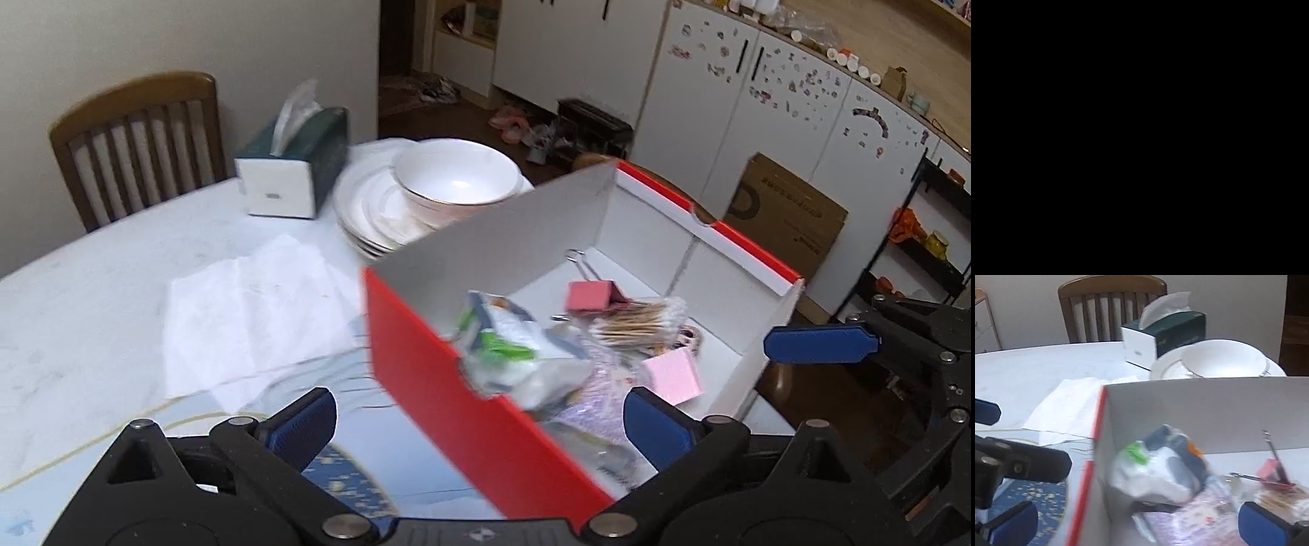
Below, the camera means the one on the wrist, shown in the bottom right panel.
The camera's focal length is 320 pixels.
> the depth at the printed snack packet at (x=1198, y=531)?
23.6 cm.
> Can you tell if the point at (x=1096, y=472) is more than 10 cm away from the camera?
Yes.
> What's the distance to the point at (x=1138, y=532) from the camera position?
31.2 cm.
